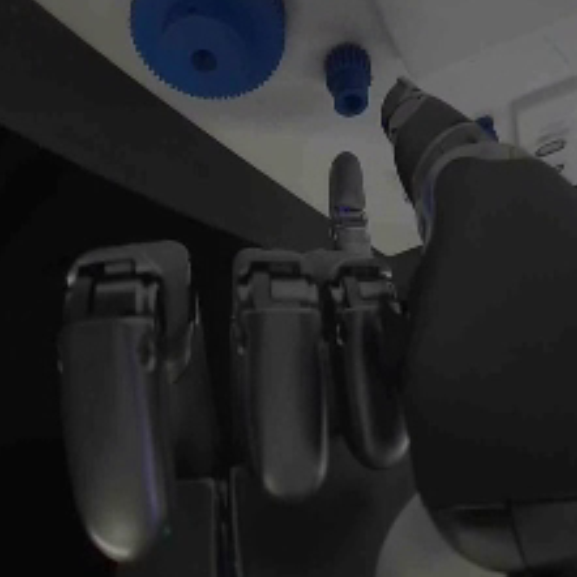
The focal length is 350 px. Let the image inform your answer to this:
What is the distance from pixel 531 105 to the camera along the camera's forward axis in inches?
6.27

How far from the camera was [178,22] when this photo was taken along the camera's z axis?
0.11 meters

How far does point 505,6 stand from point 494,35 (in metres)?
0.01

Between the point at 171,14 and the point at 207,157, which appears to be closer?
the point at 171,14

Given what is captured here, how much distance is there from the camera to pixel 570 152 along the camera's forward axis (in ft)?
0.64

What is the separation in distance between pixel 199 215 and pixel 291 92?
0.476 ft

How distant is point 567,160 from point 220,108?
0.841ft

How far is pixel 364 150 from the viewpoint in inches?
8.25

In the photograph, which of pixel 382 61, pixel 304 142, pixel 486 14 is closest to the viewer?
pixel 486 14

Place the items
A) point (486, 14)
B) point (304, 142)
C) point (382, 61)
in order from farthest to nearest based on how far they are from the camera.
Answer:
1. point (304, 142)
2. point (382, 61)
3. point (486, 14)

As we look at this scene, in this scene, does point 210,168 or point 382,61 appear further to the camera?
point 210,168

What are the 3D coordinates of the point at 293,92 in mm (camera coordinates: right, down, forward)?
(0, -78, 167)

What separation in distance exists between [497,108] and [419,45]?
8.7 cm

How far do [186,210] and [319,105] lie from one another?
145 mm

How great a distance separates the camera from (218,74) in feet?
0.43

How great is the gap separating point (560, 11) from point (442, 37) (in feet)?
0.18

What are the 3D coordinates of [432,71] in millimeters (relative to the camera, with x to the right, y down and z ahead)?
(62, -78, 135)

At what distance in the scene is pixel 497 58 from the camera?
13.9cm

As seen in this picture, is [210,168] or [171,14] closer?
[171,14]

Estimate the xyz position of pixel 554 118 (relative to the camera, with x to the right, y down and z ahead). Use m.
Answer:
(0.166, -0.085, 0.165)

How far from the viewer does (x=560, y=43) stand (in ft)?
0.40

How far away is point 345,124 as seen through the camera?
18.9 cm

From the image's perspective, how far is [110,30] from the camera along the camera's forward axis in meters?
0.13
